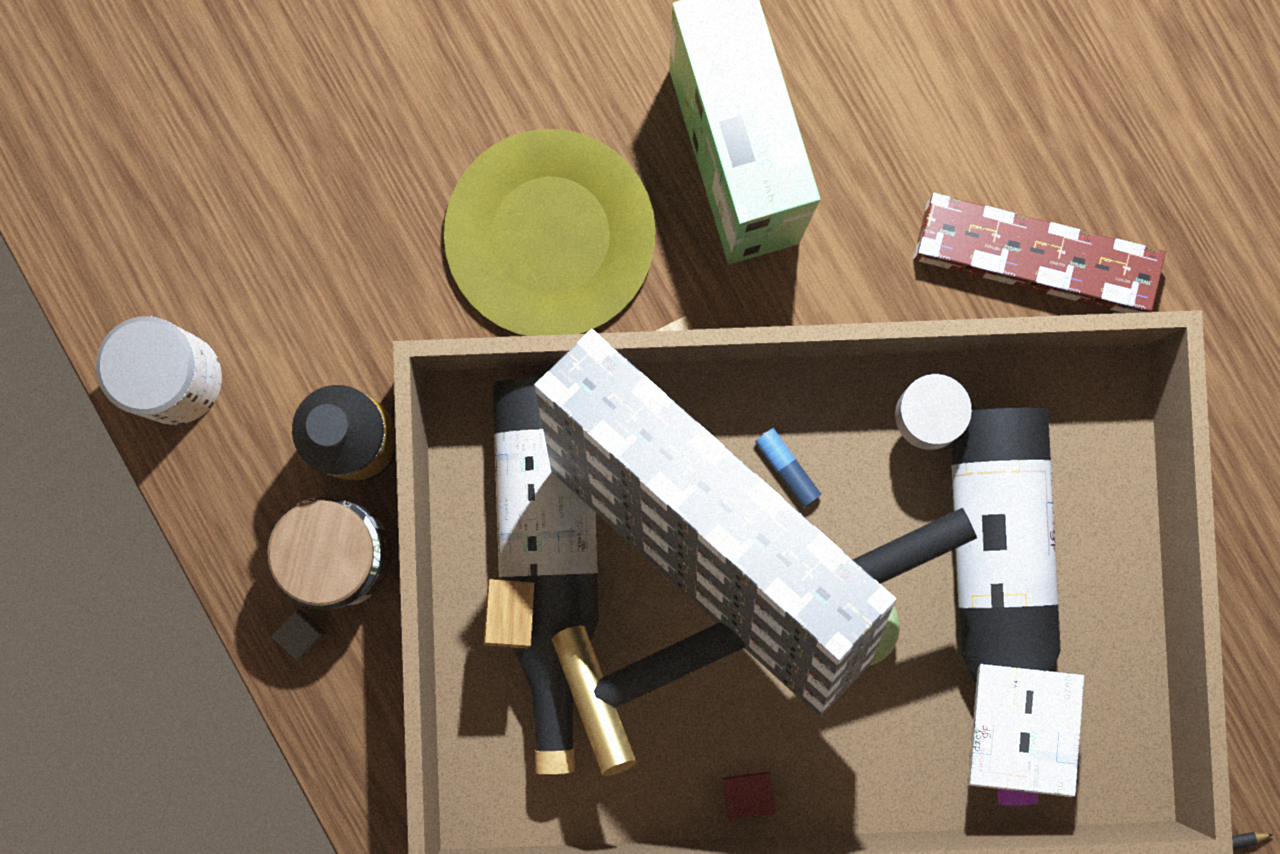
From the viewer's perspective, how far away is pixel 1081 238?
5.422 feet

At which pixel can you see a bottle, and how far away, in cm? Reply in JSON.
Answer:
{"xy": [344, 433], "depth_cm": 151.9}

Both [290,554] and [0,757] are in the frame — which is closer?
[290,554]

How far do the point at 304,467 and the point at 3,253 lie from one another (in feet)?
3.086

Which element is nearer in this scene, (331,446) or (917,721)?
(331,446)

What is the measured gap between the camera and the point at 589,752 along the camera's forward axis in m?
1.662

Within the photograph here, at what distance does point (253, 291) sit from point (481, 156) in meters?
0.212

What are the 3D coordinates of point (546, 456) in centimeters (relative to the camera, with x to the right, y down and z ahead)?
(-7.1, 2.2, 160.2)

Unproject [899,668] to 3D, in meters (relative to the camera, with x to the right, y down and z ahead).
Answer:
(0.204, 0.190, 1.666)

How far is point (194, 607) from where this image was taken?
7.974ft

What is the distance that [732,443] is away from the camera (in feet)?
5.508

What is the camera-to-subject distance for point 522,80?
170.2 cm

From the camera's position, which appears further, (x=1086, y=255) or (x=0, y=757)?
(x=0, y=757)

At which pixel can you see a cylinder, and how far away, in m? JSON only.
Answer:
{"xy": [933, 412], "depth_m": 1.586}

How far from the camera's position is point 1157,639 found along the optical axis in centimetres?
166.8

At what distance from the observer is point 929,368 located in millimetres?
1683

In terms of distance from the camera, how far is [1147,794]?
1.659 metres

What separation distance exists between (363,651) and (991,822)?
51.2 centimetres

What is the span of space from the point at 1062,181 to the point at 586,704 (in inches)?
22.40
